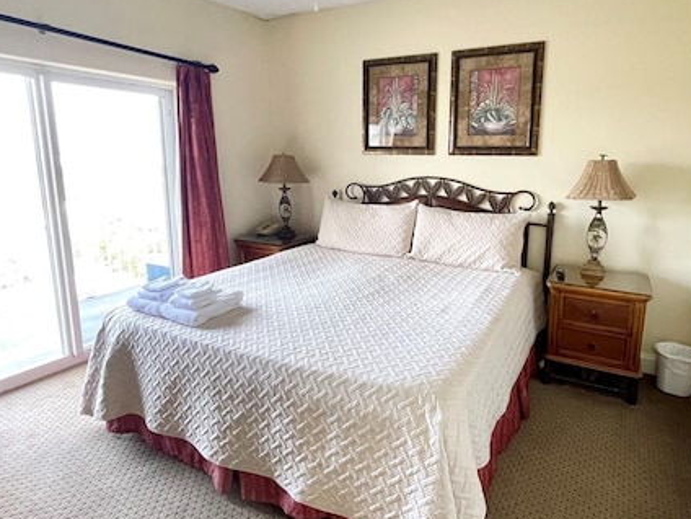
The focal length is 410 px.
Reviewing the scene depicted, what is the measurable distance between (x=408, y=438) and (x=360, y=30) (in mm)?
3075

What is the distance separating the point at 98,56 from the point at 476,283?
2788 millimetres

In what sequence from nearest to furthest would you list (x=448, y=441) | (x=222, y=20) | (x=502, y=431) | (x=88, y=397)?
(x=448, y=441)
(x=502, y=431)
(x=88, y=397)
(x=222, y=20)

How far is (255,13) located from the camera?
11.6 ft

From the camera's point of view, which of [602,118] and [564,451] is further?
[602,118]

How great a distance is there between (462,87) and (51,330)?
3.29 m

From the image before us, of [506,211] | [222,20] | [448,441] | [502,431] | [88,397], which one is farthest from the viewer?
[222,20]

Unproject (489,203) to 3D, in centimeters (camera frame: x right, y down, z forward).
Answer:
(109, -43, 286)

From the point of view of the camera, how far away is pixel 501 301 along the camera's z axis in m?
2.04

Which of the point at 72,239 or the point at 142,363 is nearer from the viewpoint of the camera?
the point at 142,363

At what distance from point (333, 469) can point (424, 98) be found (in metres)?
2.56

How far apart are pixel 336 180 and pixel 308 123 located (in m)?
0.58

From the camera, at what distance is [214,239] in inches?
138

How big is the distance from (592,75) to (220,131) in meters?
2.87

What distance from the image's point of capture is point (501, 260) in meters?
2.52

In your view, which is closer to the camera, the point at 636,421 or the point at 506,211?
the point at 636,421

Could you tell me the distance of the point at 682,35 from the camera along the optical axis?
2.05 meters

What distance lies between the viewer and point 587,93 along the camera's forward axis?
7.84ft

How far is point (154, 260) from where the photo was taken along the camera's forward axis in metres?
3.54

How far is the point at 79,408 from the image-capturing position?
265cm

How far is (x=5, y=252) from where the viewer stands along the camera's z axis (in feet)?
9.19

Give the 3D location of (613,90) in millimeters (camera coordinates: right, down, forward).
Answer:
(1723, -1085, 2306)

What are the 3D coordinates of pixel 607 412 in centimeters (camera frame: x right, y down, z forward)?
(151, 86, 222)
